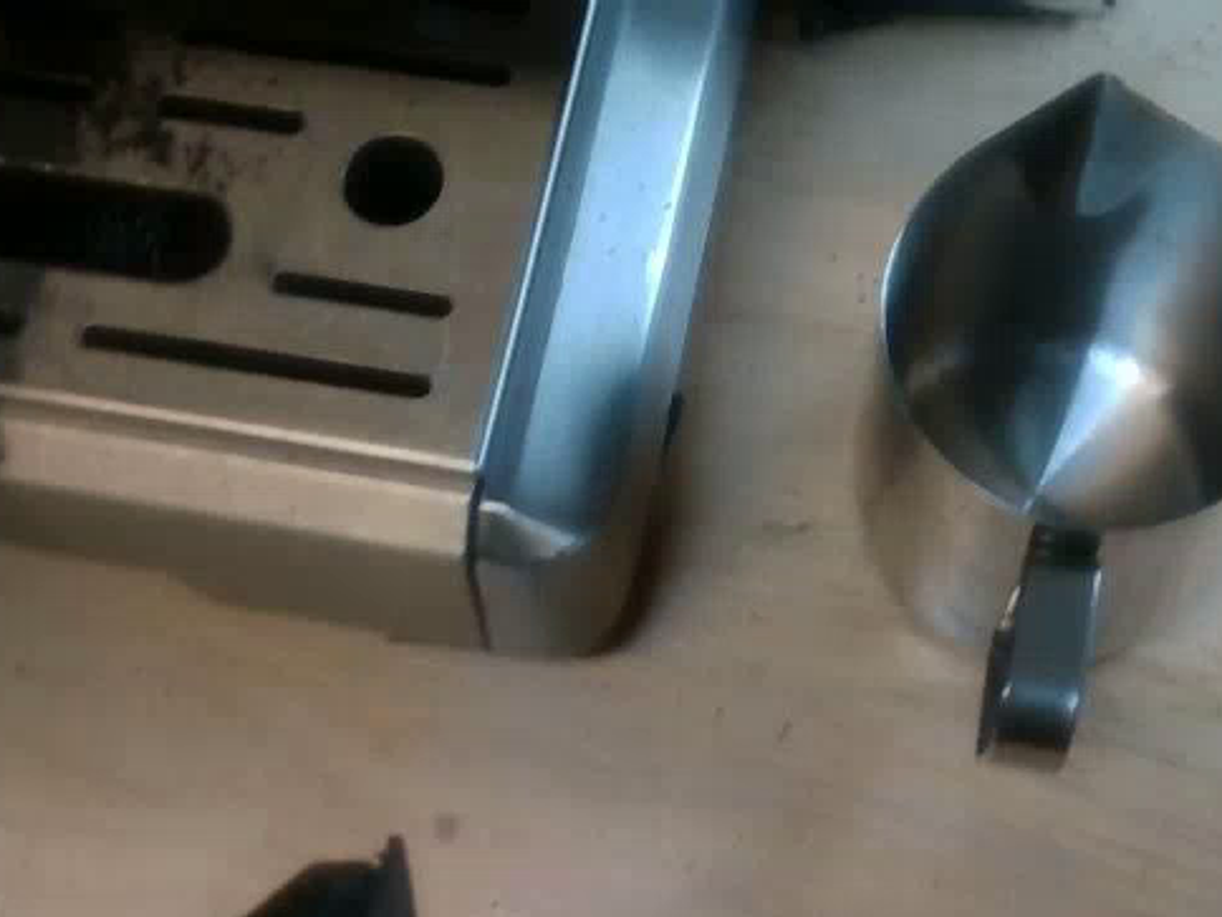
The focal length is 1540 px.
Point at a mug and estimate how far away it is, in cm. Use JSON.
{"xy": [1102, 327], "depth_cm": 29.0}
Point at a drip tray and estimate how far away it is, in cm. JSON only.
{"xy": [243, 327], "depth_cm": 28.9}
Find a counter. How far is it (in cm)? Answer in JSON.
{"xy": [723, 887], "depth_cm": 31.7}
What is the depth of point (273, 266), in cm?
29.3
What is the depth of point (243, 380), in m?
0.29
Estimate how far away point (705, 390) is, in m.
0.35
